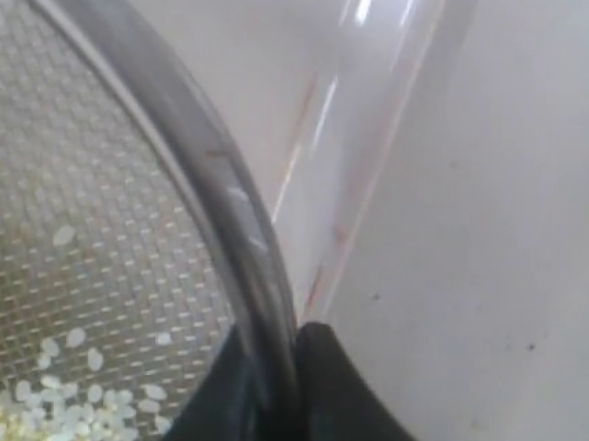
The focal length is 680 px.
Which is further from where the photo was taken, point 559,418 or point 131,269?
point 559,418

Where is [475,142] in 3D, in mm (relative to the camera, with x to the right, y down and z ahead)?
(38, -16, 143)

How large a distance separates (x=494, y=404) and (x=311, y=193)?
0.064 m

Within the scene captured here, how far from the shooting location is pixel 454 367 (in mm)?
158

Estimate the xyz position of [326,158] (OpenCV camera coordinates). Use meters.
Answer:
(0.007, -0.013, 0.146)

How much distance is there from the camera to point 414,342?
0.515 feet

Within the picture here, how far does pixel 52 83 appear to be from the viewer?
128 millimetres

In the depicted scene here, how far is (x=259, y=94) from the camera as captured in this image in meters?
0.143

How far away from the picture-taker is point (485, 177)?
0.145 m

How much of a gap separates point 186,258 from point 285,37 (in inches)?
1.97

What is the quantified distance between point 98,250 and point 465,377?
0.284 ft

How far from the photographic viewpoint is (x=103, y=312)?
0.452 feet

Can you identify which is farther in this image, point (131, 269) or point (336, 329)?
point (336, 329)

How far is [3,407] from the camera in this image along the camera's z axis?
0.468 feet

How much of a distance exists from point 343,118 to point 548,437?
0.285 feet

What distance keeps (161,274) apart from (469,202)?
67 mm

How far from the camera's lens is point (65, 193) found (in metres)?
0.134

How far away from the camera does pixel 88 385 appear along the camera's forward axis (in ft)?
0.460

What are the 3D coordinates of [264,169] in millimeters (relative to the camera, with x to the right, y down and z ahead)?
(-6, -11, 147)

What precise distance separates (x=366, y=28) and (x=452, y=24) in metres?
0.017
